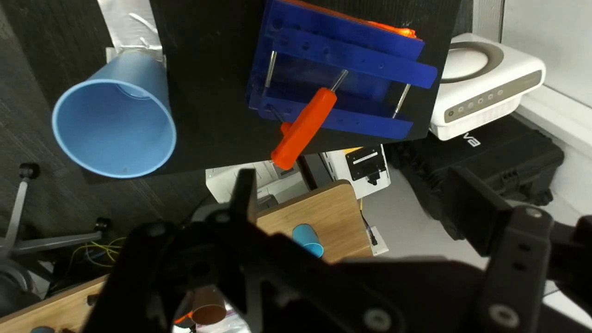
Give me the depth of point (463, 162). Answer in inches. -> Around 48.8in.
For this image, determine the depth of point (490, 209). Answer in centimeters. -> I'd say 12.6cm.
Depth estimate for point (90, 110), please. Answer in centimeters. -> Close to 30.9cm.
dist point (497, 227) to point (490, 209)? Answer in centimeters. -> It's about 0.9cm.
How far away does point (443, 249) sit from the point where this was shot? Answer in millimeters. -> Depth: 1414mm.
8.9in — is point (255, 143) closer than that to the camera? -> no
